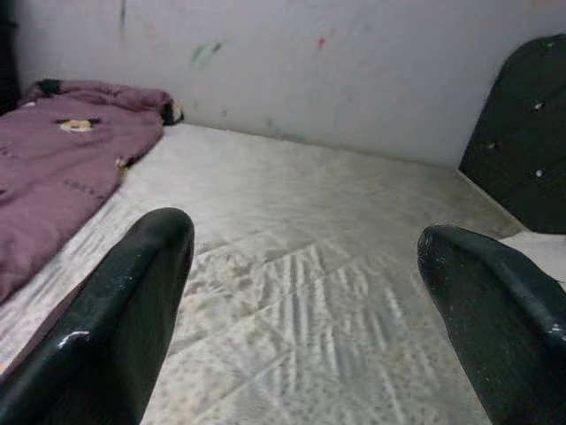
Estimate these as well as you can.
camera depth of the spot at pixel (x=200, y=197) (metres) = 0.920
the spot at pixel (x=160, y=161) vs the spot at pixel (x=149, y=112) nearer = spot at pixel (x=160, y=161)
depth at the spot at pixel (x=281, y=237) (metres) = 0.825
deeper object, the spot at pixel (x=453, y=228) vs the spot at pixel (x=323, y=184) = spot at pixel (x=323, y=184)
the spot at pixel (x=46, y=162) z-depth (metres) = 0.893
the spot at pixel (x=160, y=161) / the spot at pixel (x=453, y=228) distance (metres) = 1.071
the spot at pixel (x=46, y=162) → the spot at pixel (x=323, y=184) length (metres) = 0.760
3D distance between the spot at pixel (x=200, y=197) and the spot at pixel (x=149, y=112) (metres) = 0.556
